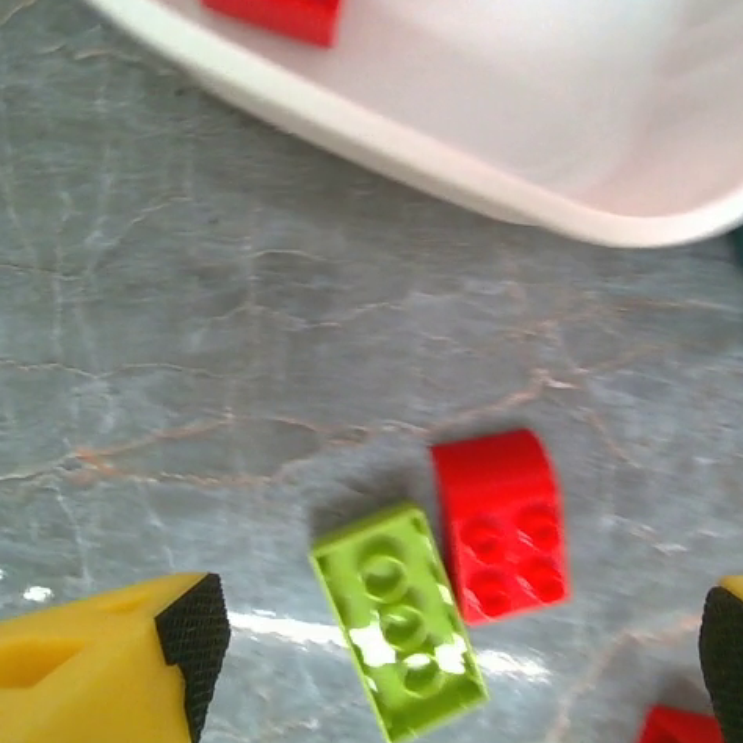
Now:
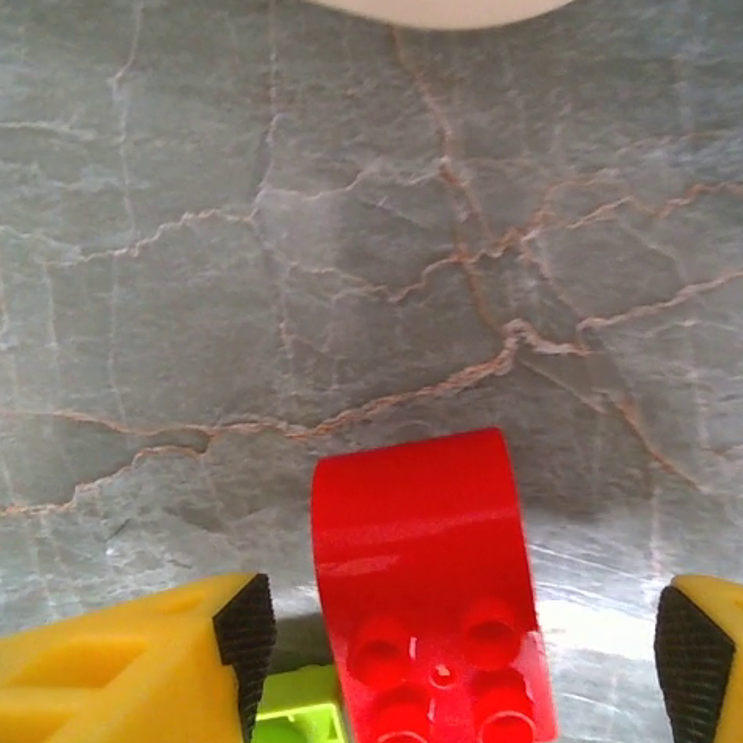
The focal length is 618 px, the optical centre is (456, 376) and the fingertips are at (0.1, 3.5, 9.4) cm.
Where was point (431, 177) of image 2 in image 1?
[503, 291]
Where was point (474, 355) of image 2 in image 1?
[516, 387]
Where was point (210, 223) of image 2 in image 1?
[382, 310]
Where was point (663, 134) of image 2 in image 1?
[616, 275]
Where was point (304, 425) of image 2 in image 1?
[422, 427]
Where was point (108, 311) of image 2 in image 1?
[318, 357]
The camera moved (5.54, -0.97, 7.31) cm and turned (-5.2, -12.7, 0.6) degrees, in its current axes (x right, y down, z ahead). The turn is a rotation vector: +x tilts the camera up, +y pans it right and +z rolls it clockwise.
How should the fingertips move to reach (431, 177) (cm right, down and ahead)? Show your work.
In image 1: (503, 291)
Lens distortion: small
With the camera's turn undone = (503, 291) rotated by (5.2, 12.7, -0.6) degrees = (646, 226)
Disparity in x = 646 - 431 = 215 px
Pixels from centre = 646 - 456 = 190 px
Depth = (focal length * move right - pixels from centre * move ahead) / disparity = (618 * 5.54 - 190 * 7.31) / 215 = (3423.72 - 1388.9) / 215 = 2034.82 / 215 = 9.5 cm
Right of the camera = (x - centre x) * depth / focal length = (431 - 456) * 9.5 / 618 = -0.4 cm
Down from the camera = (y - centre y) * depth / focal length = (177 - 376) * 9.5 / 618 = -3.1 cm
From the fingertips = (right, down, depth) - fingertips = (-0.4, -3.1, 9.5) - (0.1, 3.5, 9.4) = (-0.5, -6.6, 0.1) cm
Between the fingers? no
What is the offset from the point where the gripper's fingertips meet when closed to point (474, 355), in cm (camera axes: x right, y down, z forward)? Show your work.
In image 1: (516, 387)
Lens distortion: small
With the camera's turn undone = (516, 387) rotated by (5.2, 12.7, -0.6) degrees = (660, 328)
Disparity in x = 660 - 474 = 186 px
Pixels from centre = 660 - 456 = 204 px
Depth = (focal length * move right - pixels from centre * move ahead) / disparity = (618 * 5.54 - 204 * 7.31) / 186 = (3423.72 - 1491.24) / 186 = 1932.48 / 186 = 10.4 cm
Right of the camera = (x - centre x) * depth / focal length = (474 - 456) * 10.4 / 618 = 0.3 cm
Down from the camera = (y - centre y) * depth / focal length = (355 - 376) * 10.4 / 618 = -0.4 cm
From the fingertips = (right, down, depth) - fingertips = (0.3, -0.4, 10.4) - (0.1, 3.5, 9.4) = (0.2, -3.9, 1.0) cm
Between the fingers? no
